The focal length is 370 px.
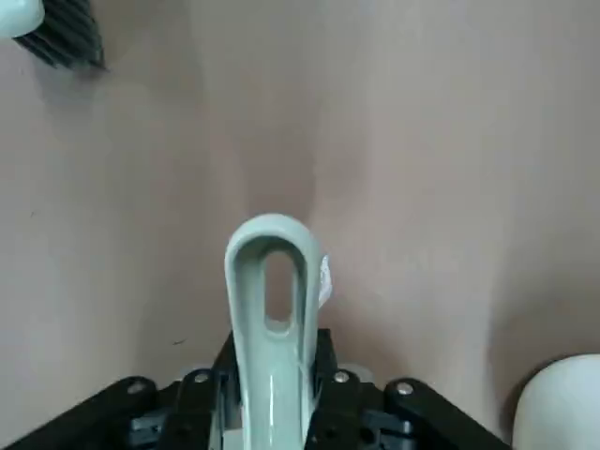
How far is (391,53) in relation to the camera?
22.3cm

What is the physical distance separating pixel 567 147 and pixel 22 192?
0.377 m

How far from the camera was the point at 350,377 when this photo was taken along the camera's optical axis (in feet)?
0.355

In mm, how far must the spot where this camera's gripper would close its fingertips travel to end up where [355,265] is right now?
112

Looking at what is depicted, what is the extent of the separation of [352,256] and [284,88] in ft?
0.395

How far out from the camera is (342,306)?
0.860 feet

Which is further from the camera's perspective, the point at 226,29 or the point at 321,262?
the point at 226,29

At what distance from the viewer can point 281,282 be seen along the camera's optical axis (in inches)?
10.19

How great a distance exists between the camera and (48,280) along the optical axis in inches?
11.12

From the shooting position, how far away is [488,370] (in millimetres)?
261

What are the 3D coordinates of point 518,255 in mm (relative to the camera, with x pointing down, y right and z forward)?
(17, 146, 242)

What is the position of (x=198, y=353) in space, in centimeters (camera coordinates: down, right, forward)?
(9.6, -8.0, 28.3)

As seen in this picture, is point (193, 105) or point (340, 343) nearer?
point (193, 105)

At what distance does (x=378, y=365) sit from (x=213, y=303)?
5.16 inches

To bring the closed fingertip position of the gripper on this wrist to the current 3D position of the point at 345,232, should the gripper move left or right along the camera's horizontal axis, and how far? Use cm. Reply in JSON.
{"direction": "right", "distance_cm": 3.8}

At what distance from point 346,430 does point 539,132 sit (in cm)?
22.7

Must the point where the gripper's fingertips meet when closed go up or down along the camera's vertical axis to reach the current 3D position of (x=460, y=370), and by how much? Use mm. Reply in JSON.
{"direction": "down", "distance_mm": 52}

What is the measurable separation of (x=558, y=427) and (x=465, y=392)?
57 mm

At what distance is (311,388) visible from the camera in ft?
0.483

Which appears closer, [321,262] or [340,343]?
[321,262]

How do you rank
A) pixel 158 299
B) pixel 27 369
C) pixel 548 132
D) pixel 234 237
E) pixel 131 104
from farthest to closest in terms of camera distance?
pixel 27 369
pixel 158 299
pixel 131 104
pixel 548 132
pixel 234 237

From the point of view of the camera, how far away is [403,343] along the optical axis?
26.3 cm

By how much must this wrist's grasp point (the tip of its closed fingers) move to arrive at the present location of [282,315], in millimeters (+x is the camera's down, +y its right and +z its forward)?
(11, -5, 109)

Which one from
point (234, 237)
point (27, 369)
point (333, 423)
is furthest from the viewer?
point (27, 369)

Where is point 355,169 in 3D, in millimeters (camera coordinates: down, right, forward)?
(-40, 36, 241)

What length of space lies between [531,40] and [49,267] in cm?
36.7

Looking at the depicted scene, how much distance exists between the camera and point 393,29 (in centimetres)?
22.0
